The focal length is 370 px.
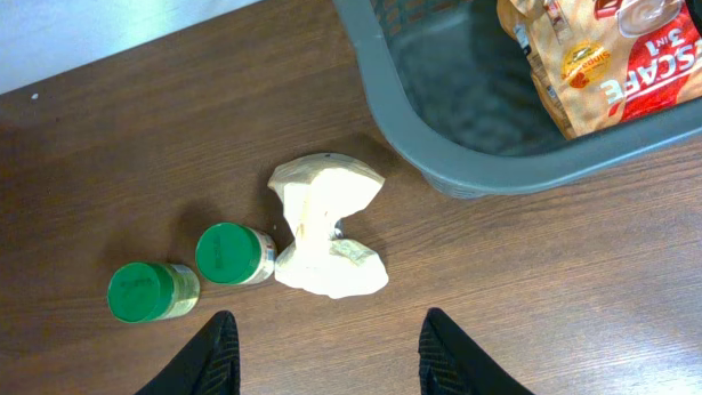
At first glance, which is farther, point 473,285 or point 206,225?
point 206,225

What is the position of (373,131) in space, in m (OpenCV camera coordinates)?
(0.030, -0.085, 0.484)

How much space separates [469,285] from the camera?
1.398 feet

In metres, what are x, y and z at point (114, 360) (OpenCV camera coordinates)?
(-0.311, 0.214, 0.479)

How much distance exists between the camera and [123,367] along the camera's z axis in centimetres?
47.5

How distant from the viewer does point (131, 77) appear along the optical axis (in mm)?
569

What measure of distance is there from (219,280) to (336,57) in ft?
1.085

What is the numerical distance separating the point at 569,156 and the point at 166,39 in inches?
23.76

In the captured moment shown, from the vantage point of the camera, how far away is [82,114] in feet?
1.871

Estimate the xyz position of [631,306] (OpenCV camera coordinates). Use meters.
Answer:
(0.302, 0.117, 0.394)

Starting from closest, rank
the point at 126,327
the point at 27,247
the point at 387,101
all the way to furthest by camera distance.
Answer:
the point at 387,101, the point at 126,327, the point at 27,247

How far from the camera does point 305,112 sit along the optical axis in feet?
1.661

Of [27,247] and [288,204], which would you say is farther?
[27,247]

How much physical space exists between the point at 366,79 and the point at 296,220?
0.242 m

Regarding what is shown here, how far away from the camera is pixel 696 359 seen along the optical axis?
0.375 meters

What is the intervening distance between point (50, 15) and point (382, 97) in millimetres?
556

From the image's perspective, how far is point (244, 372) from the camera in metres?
0.448

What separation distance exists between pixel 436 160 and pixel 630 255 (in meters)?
0.357

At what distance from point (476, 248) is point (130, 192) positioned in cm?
47.7

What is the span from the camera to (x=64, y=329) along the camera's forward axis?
1.640ft

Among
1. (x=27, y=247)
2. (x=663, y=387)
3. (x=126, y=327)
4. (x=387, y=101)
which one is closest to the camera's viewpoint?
(x=387, y=101)

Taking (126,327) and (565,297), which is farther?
(126,327)

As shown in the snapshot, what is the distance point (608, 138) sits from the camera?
0.170 metres
